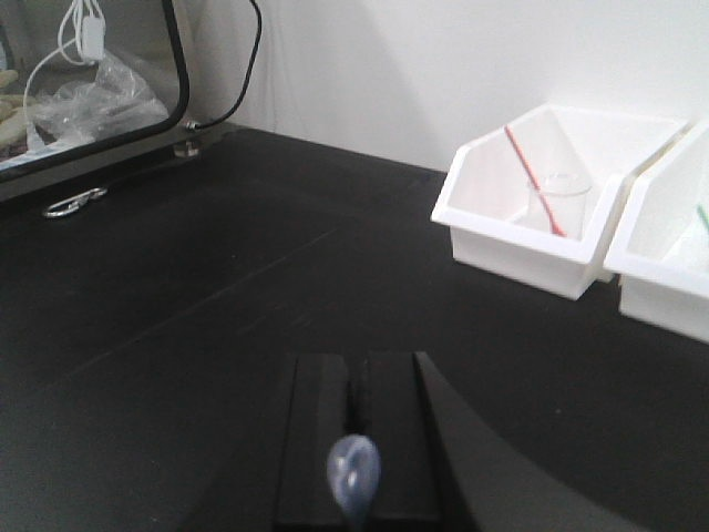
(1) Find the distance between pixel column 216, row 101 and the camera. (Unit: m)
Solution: 1.124 metres
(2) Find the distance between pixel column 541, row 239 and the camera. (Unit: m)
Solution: 0.479 metres
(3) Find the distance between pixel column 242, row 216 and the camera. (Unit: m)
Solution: 0.724 metres
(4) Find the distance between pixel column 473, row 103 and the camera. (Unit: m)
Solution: 0.739 metres
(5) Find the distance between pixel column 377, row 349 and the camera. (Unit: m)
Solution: 0.458 metres
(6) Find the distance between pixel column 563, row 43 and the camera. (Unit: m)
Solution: 0.628 metres
